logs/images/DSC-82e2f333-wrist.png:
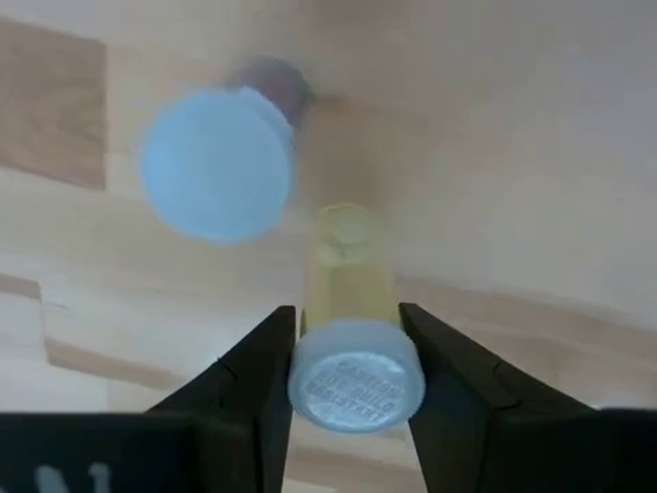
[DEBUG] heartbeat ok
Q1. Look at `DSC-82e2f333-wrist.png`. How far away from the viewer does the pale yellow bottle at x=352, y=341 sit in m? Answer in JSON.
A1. {"answer_m": 0.077}

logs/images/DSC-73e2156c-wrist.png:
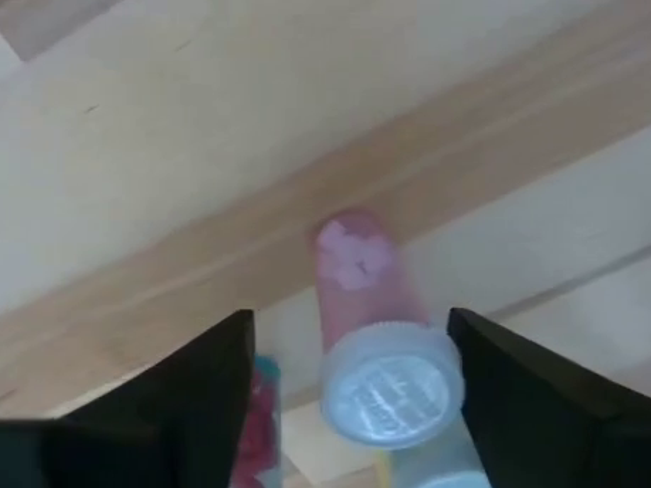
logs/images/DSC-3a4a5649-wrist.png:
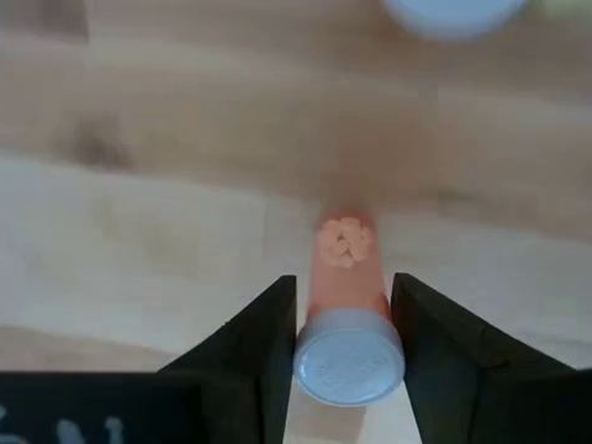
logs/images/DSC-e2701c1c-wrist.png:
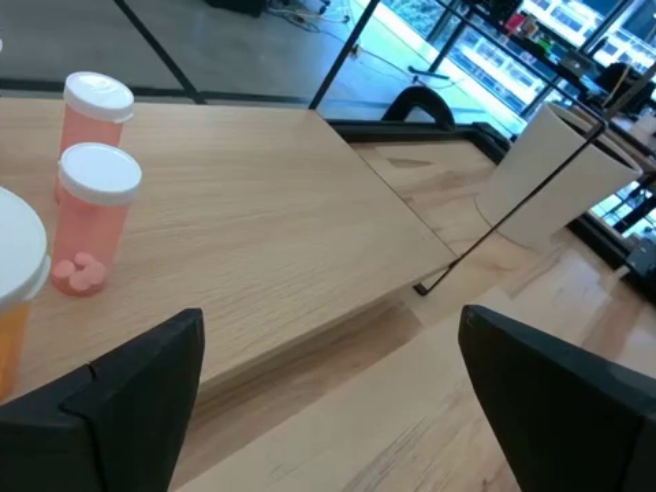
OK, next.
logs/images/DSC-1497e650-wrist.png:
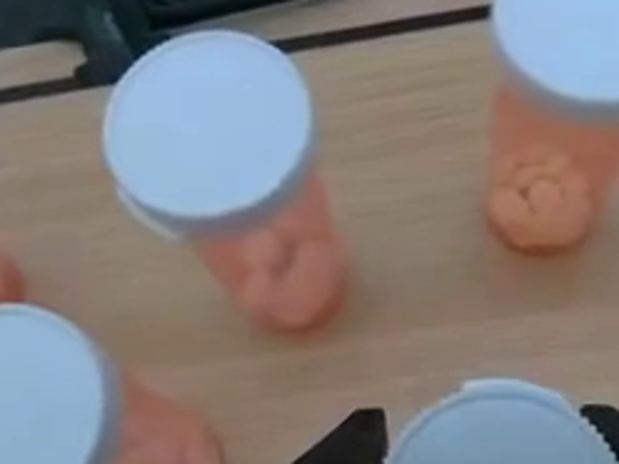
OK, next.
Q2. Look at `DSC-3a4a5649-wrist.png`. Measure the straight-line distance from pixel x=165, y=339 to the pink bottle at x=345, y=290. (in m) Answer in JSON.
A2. {"answer_m": 0.113}

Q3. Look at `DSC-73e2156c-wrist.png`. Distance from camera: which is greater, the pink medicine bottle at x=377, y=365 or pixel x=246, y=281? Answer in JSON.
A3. {"answer": "pixel x=246, y=281"}

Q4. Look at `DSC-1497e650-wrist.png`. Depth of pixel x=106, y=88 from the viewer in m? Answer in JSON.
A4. {"answer_m": 0.186}

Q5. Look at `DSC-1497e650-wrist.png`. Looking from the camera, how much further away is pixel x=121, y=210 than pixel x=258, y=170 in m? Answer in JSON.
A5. {"answer_m": 0.072}

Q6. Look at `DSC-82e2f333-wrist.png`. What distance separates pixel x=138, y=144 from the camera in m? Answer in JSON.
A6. {"answer_m": 0.128}

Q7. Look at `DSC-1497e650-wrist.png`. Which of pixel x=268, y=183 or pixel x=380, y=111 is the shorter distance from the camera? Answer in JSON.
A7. {"answer": "pixel x=268, y=183"}

